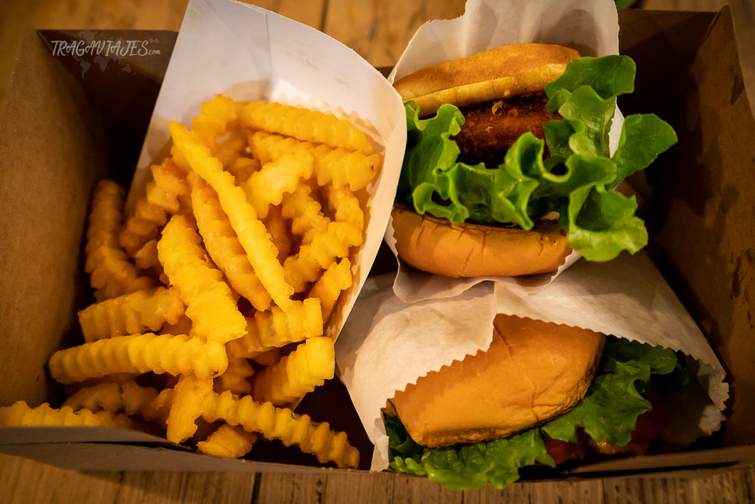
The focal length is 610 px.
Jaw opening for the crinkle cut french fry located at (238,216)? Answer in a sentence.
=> The real width of the crinkle cut french fry located at (238,216) is roughly 1.1 cm.
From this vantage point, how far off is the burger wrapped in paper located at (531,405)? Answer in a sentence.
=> The burger wrapped in paper located at (531,405) appears at a camera distance of 26.2 cm.
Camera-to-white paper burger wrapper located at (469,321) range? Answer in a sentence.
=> As far as I can tell, the white paper burger wrapper located at (469,321) is 27.7 cm from the camera.
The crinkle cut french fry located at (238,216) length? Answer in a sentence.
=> From one end to the other, the crinkle cut french fry located at (238,216) is roughly 8.9 cm.
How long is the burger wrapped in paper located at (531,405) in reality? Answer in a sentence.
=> In real life, the burger wrapped in paper located at (531,405) is about 13.4 cm long.
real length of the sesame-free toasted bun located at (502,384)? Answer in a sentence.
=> In the real world, the longest dimension of the sesame-free toasted bun located at (502,384) is about 9.5 cm.
